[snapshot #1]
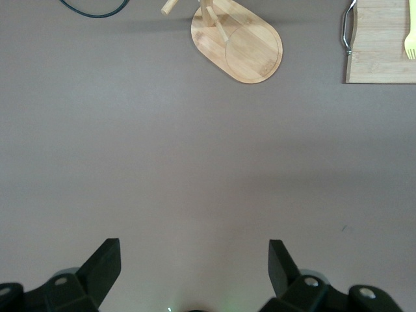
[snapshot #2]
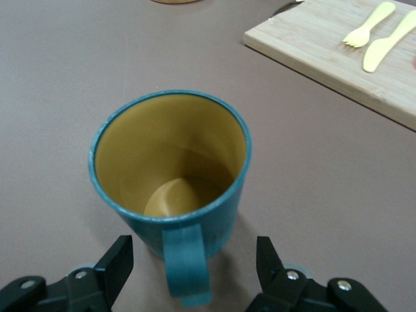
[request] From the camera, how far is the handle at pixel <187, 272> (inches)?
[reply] 4.1 in.
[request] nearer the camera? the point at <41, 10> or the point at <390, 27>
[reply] The point at <390, 27>.
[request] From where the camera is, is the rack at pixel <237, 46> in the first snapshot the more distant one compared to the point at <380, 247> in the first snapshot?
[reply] No.
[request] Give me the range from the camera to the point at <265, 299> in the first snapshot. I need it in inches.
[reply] 27.1 in.
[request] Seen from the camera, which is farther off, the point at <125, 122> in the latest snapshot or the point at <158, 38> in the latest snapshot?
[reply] The point at <158, 38> in the latest snapshot.
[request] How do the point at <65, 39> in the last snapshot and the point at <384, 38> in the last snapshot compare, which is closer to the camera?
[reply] The point at <384, 38> in the last snapshot.
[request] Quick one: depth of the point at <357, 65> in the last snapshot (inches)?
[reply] 11.7 in.
